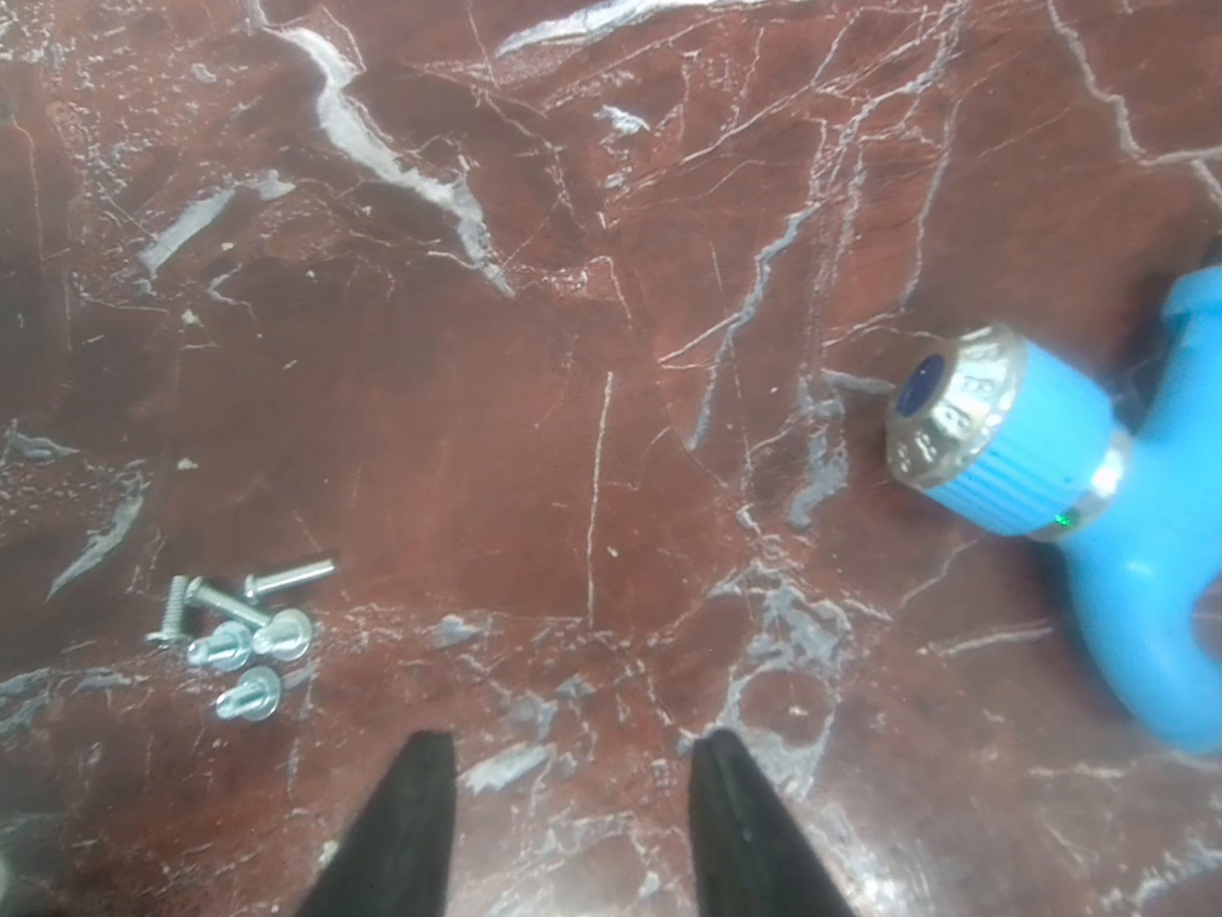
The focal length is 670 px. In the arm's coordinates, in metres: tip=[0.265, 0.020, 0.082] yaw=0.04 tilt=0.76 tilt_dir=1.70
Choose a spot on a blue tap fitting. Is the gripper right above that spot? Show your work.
Blue tap fitting: pixel (1011, 443)
Going straight down, the gripper lands at: (597, 694)
Offset right in the picture ≈ 0.085 m
Offset up in the picture ≈ 0.050 m
Picture right, in the arm's axes = (cos(yaw), sin(yaw)) = (cos(0.04), sin(0.04)) = (0.999, 0.040)
Picture up, in the arm's axes = (-sin(yaw), cos(yaw)) = (-0.040, 0.999)
Move = offset right × picture right + offset up × picture up = 0.085 × (0.999, 0.040) + 0.050 × (-0.040, 0.999) = (0.083, 0.053) m
Target = tip + move = (0.265, 0.020) + (0.083, 0.053) = (0.348, 0.073) m
Distance to move = √(0.083² + 0.053²) = 0.098 m
Lined up (within 0.02 m)? 0.098 ≥ 0.02, so no
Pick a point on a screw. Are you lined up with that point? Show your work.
Screw: pixel (250, 699)
Going straight down, the gripper lands at: (597, 694)
Offset right in the picture ≈ -0.086 m
Offset up in the picture ≈ -0.002 m
Picture right, in the arm's axes = (cos(yaw), sin(yaw)) = (cos(0.04), sin(0.04)) = (0.999, 0.040)
Picture up, in the arm's axes = (-sin(yaw), cos(yaw)) = (-0.040, 0.999)
Move = offset right × picture right + offset up × picture up = -0.086 × (0.999, 0.040) + (-0.002) × (-0.040, 0.999) = (-0.086, -0.005) m
Target = tip + move = (0.265, 0.020) + (-0.086, -0.005) = (0.179, 0.015) m
Distance to move = √((-0.086)² + (-0.005)²) = 0.086 m
Lined up (within 0.02 m)? 0.086 ≥ 0.02, so no
